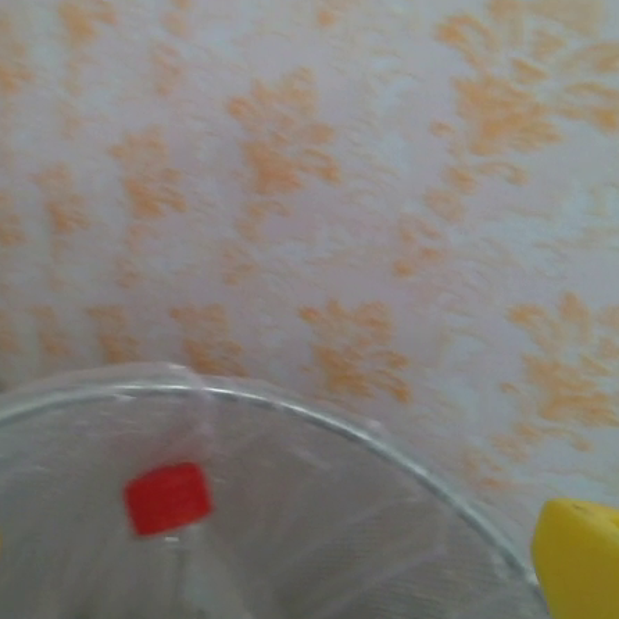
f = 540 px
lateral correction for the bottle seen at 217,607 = left
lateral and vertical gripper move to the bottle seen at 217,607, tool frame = left 2.0 centimeters, then down 13.3 centimeters
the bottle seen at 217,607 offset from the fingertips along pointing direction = 8.1 centimeters
